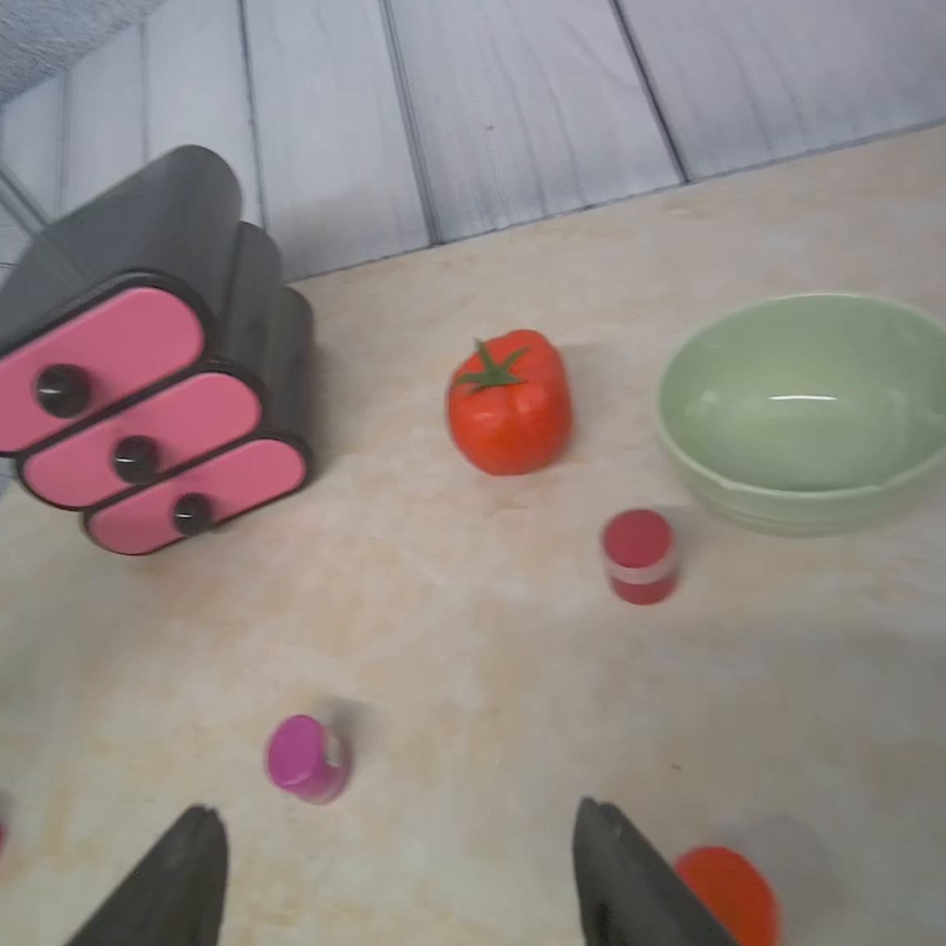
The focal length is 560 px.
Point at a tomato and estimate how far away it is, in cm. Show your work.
Location: (506, 389)
Edge pixels: (494, 339), (521, 473)
Apparent size = sqrt((521 - 494)^2 + (473 - 339)^2) = 137 px
True size: about 7.5 cm
Depth = focal length * true size / apparent size = 560 * 7.5 / 137 = 30.7 cm
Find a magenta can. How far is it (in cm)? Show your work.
Location: (309, 760)
Edge pixels: (272, 738), (346, 782)
Apparent size = sqrt((346 - 272)^2 + (782 - 738)^2) = 86 px
True size: about 4.1 cm
Depth = focal length * true size / apparent size = 560 * 4.1 / 86 = 26.7 cm
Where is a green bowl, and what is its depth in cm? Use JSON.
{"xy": [818, 400], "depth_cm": 27.4}
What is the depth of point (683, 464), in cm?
23.9
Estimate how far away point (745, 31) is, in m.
0.385
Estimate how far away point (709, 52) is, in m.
0.401
